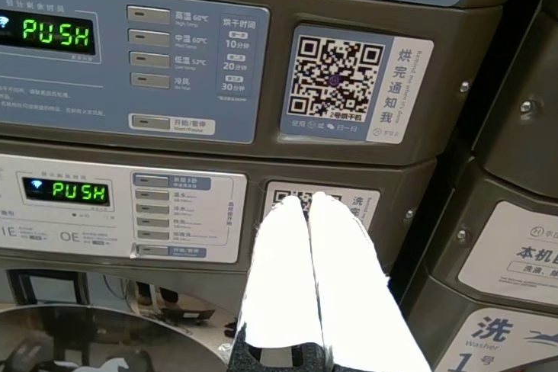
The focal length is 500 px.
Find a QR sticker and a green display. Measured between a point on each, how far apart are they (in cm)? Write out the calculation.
QR sticker: pixel (336, 63), depth: about 35.3 cm
Green display: pixel (17, 29), depth: about 32.9 cm
Offset in the image plane: about 21.6 cm
Depth offset = 35.3 - 32.9 = 2.4 cm
Distance = sqrt(offset in the image plane^2 + depth offset^2) = sqrt(21.6^2 + 2.4^2) = 21.7 cm
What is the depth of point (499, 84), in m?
0.405
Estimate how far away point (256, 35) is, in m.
0.333
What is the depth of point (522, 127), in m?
0.394
